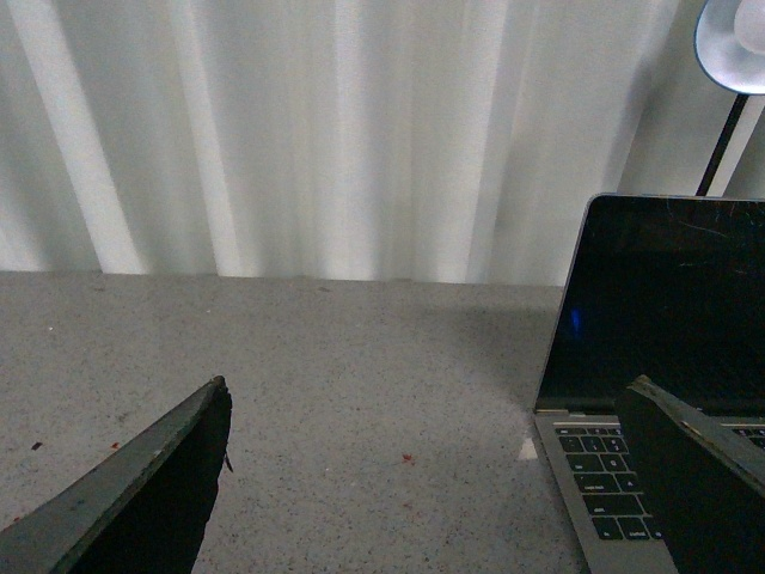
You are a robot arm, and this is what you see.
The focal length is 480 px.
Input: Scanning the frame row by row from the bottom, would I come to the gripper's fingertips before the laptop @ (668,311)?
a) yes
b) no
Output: a
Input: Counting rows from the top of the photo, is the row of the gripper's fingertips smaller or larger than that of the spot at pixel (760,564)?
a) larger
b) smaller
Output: b
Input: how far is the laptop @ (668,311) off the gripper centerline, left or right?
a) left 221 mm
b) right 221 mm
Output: b
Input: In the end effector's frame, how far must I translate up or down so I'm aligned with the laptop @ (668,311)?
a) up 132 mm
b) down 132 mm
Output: b
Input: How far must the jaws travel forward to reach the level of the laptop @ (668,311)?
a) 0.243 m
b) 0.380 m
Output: a
